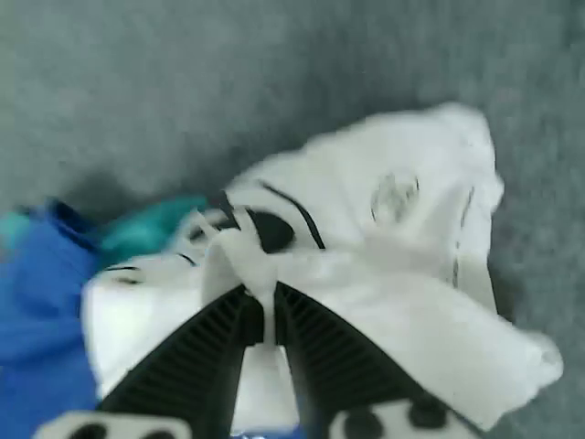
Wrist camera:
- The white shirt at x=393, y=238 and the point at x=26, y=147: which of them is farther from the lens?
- The point at x=26, y=147
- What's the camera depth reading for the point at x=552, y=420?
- 0.251 metres
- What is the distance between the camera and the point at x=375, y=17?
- 0.268 metres
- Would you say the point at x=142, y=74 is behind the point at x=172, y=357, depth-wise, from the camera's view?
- Yes
